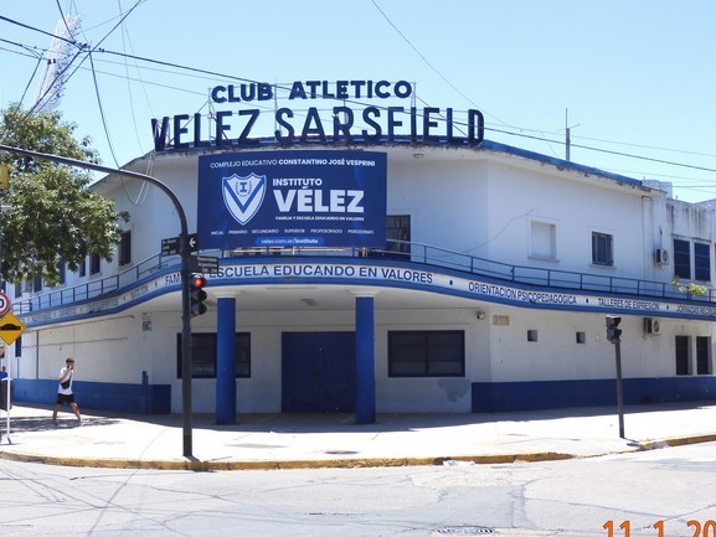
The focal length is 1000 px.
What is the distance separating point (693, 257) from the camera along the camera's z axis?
37390mm

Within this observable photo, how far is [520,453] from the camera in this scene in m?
18.7

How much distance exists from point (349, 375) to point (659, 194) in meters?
13.7

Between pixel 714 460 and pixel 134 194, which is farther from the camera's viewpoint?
pixel 134 194

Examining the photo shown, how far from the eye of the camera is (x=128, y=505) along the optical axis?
12727mm

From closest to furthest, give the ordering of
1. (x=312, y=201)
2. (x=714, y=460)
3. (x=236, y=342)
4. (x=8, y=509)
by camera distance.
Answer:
1. (x=8, y=509)
2. (x=714, y=460)
3. (x=312, y=201)
4. (x=236, y=342)

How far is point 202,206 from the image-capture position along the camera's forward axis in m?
25.3

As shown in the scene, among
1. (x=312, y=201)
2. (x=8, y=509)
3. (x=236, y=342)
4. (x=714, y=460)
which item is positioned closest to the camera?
(x=8, y=509)

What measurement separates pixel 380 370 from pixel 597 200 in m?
9.99

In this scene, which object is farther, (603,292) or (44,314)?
(44,314)

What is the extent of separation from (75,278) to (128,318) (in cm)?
787

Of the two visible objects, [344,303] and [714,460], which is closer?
[714,460]

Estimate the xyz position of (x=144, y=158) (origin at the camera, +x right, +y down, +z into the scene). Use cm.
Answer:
(-623, -322, 2919)

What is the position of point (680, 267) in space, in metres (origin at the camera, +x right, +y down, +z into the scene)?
(11.83, -0.04, 36.79)

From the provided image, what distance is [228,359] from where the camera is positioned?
81.4 ft

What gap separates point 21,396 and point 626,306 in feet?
89.5

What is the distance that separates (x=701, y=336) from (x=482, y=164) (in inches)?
522

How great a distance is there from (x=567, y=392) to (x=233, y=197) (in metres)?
12.5

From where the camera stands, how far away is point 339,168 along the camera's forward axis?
25.1m

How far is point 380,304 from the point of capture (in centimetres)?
2812

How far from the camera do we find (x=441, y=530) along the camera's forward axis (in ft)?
34.6

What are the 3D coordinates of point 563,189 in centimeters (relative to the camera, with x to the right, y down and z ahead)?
(657, -253, 3197)

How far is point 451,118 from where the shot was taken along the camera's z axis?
28.3 metres
